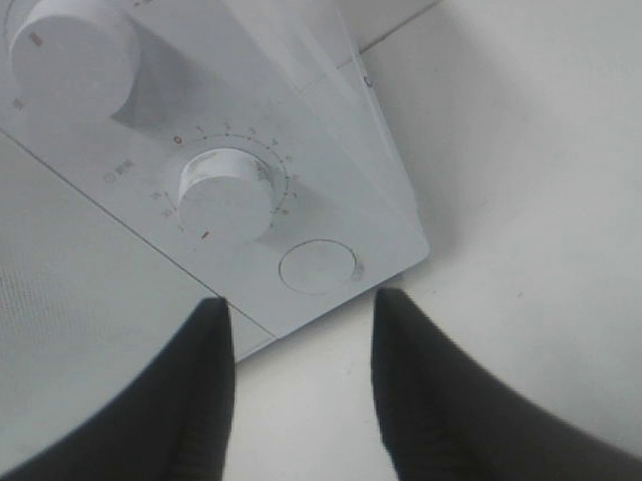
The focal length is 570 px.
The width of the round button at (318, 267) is 3.6 centimetres.
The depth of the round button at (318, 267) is 26.0 centimetres.
